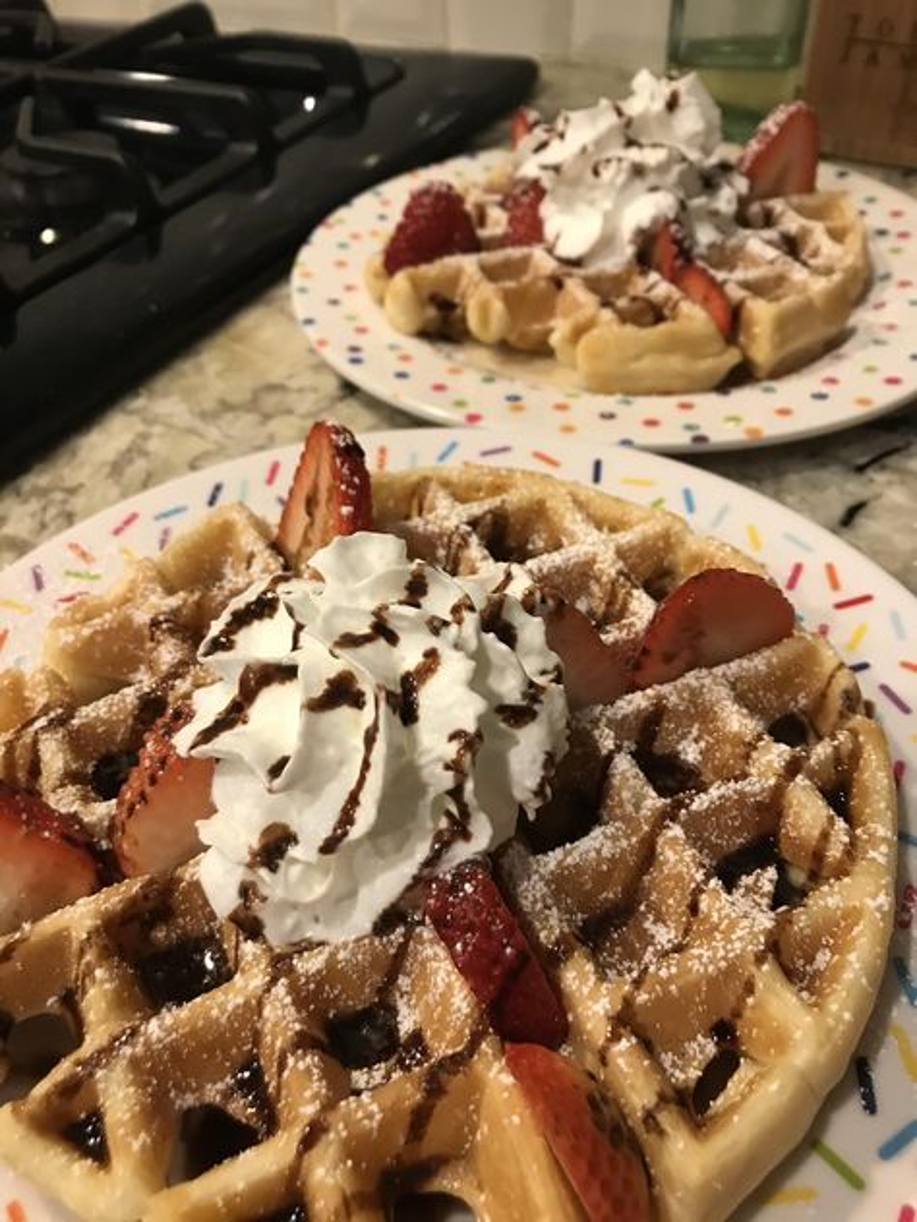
Question: Give me the depth of the surface at 111,944.
Answer: 37.2 centimetres

Question: Give me the depth of the whipped cream dollop seen at 370,733.
Answer: 36.2 centimetres

Question: Give me the depth of the red strawberry seen at 494,956.
Answer: 35.3 centimetres

Question: Give me the depth of the golden waffle seen at 645,308.
Answer: 58.4 centimetres

Question: Give me the depth of the surface at 502,669.
Answer: 38.1 centimetres

Question: Give me the depth of the surface at 627,209.
Answer: 60.7 centimetres

Question: How much distance separates the camera from the surface at 391,855?
Answer: 36.6 centimetres

